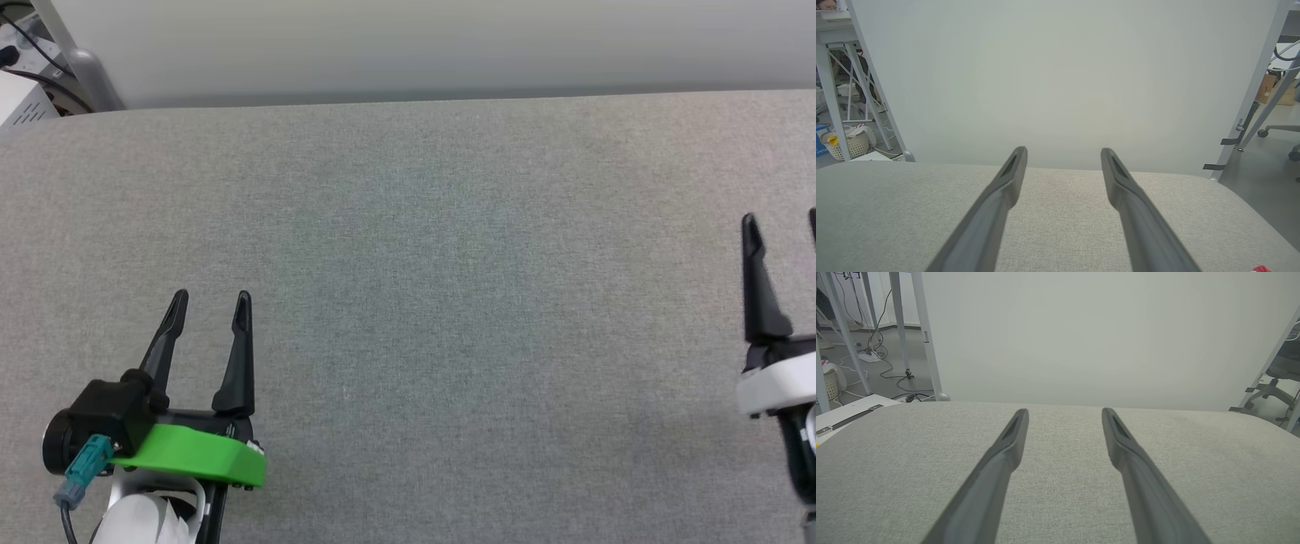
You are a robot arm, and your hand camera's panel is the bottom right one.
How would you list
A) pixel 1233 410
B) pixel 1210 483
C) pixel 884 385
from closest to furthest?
pixel 1210 483 < pixel 1233 410 < pixel 884 385

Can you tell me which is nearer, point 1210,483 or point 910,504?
point 910,504

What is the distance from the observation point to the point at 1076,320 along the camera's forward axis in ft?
1.685

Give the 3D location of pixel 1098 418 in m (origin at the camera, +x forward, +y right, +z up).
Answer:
(0.379, 0.083, -0.033)

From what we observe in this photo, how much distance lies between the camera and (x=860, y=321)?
5.078ft

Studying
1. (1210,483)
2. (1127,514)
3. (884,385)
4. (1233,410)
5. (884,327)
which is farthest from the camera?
(884,327)

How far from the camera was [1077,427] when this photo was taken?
0.338 m

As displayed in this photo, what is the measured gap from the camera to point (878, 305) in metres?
1.785

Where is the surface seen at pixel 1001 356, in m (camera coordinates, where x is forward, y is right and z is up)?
(0.557, -0.168, 0.139)

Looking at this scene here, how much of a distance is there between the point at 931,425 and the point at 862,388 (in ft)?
3.512

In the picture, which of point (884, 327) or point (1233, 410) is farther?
point (884, 327)

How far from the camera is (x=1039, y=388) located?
613 mm

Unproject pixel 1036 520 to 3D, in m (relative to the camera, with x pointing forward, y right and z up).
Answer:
(0.190, -0.021, -0.123)

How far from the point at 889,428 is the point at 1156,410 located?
1.790 ft

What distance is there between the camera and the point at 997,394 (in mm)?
618

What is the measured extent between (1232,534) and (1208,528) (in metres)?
0.029

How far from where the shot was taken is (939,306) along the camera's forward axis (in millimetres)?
484

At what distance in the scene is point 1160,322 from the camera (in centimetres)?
52.2

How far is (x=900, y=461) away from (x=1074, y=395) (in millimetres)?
487

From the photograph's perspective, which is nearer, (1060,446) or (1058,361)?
(1060,446)

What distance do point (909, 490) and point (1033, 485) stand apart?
0.140 metres

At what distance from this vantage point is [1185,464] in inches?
11.12

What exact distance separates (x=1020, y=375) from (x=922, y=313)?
312mm
